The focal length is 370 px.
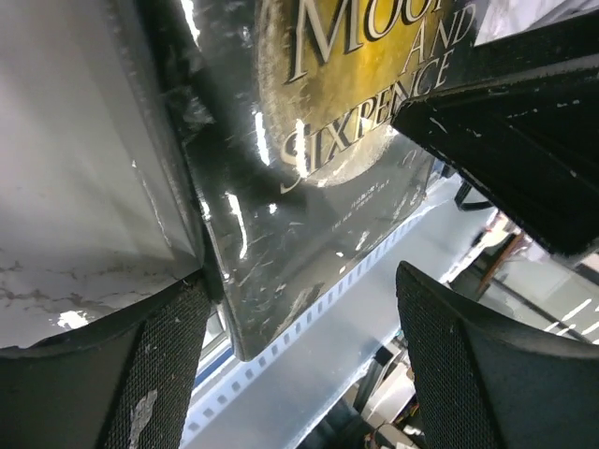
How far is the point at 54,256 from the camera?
0.092 meters

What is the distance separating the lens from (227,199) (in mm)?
102

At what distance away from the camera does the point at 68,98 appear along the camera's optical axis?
0.242ft

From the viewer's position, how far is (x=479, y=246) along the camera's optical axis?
2.610 ft

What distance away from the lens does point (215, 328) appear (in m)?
0.172

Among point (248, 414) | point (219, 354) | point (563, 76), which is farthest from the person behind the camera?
point (248, 414)

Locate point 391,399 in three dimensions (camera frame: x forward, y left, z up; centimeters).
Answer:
(86.9, -20.7, -41.5)

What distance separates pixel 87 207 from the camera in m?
0.091

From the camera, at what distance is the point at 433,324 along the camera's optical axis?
3.98 inches

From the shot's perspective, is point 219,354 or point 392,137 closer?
point 392,137

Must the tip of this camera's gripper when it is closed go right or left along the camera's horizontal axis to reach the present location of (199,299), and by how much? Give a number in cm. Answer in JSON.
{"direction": "left", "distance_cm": 3.6}

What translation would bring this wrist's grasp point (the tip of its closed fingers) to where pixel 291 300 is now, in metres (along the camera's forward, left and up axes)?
(0.022, 0.004, -0.016)

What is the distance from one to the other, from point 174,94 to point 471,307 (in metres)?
0.090

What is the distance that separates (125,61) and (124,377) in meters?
0.068

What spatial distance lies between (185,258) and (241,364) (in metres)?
0.113

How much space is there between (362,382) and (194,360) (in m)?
0.681

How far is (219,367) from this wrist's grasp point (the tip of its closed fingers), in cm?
8.8

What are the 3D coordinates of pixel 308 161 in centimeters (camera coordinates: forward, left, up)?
(11.7, -0.1, 2.0)

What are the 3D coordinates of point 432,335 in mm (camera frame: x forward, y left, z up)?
(101, -36, -30)

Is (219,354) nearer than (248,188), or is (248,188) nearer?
(248,188)

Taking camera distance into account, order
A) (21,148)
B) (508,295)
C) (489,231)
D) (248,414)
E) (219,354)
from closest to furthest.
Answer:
1. (21,148)
2. (219,354)
3. (248,414)
4. (489,231)
5. (508,295)

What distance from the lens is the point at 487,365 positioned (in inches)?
2.81

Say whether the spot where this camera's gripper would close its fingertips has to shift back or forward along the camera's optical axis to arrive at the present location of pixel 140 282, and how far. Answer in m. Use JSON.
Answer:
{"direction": "back", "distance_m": 0.029}

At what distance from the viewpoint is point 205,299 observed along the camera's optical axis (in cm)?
13.8

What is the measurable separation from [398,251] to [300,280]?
19.6cm

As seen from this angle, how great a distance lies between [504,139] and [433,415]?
3.53 inches

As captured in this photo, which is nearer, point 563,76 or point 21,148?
point 21,148
